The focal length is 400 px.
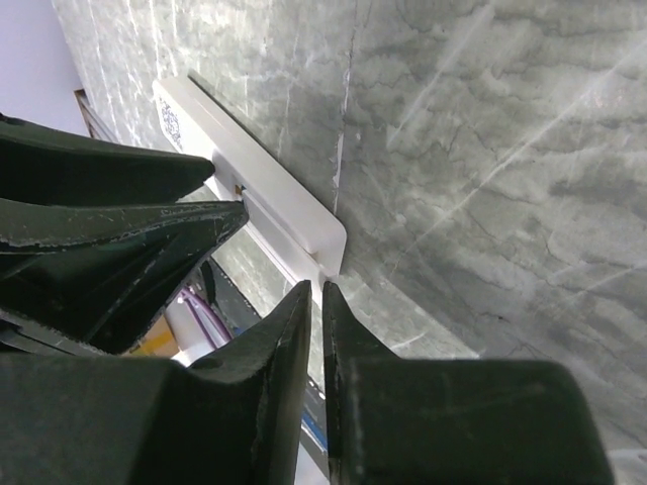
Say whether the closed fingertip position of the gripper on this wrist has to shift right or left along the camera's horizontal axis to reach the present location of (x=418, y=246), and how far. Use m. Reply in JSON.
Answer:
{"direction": "right", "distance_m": 0.035}

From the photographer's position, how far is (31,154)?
13.7 centimetres

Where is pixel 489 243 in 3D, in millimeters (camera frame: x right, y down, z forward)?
(44, 1, 111)

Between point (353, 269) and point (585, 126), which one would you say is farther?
point (353, 269)

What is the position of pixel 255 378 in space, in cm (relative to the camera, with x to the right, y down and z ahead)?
(-1.3, 2.3, 6.7)

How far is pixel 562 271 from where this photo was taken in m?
0.097

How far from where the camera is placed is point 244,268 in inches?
11.64

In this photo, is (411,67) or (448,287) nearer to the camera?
(411,67)

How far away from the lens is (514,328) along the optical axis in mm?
117

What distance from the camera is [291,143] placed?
0.171 metres

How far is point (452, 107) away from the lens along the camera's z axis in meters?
0.103

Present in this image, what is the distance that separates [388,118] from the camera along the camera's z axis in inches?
4.78

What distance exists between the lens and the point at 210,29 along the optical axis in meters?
0.185

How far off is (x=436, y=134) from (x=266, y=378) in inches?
3.03

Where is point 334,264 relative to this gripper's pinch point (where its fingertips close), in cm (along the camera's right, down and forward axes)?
(0.7, -0.9, 1.7)

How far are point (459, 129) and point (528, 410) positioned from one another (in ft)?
0.282

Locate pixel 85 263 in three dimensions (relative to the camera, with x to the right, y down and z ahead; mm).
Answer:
(-86, 8, 138)

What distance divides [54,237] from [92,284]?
0.038 meters

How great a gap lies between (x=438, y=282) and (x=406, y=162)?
0.138 feet

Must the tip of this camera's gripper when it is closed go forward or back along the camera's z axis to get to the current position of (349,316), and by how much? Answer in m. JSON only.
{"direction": "back", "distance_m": 0.043}

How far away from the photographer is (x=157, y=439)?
38mm

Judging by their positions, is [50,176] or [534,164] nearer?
[534,164]

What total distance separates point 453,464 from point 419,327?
0.128 meters

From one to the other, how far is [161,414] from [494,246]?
3.76 inches

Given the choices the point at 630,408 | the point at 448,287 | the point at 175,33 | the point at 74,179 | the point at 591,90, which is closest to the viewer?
the point at 591,90

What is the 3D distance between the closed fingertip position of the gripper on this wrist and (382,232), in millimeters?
32

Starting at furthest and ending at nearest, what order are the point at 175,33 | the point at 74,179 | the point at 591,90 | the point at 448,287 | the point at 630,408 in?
the point at 175,33, the point at 74,179, the point at 448,287, the point at 630,408, the point at 591,90
